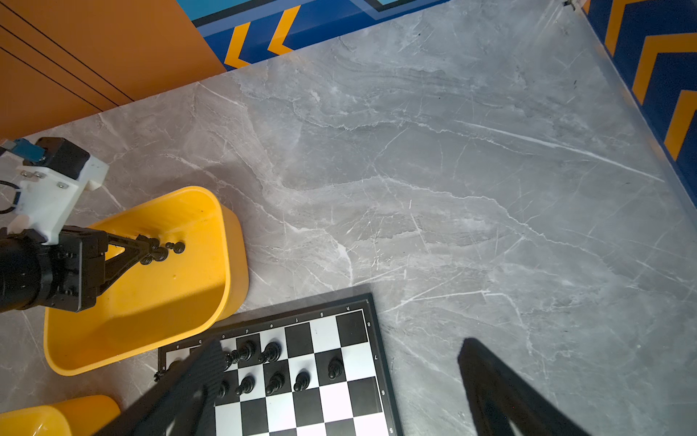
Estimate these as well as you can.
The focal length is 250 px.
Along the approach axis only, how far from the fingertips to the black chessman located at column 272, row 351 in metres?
0.12

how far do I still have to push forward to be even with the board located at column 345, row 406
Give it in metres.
0.08

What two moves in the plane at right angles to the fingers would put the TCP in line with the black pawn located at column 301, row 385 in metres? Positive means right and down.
[-0.04, +0.18]

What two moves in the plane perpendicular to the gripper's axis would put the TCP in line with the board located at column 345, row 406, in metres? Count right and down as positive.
[+0.01, +0.20]

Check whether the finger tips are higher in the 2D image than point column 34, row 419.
yes

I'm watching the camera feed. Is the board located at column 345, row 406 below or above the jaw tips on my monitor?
below

